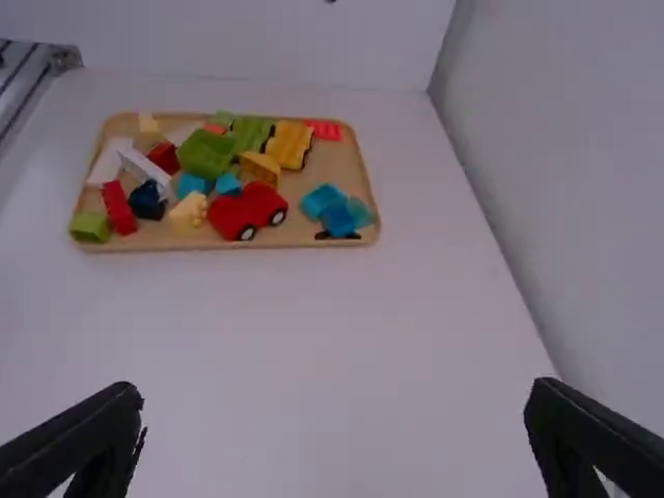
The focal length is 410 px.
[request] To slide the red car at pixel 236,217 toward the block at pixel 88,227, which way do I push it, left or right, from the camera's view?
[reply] left
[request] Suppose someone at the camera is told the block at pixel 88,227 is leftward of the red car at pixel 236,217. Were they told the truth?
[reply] yes
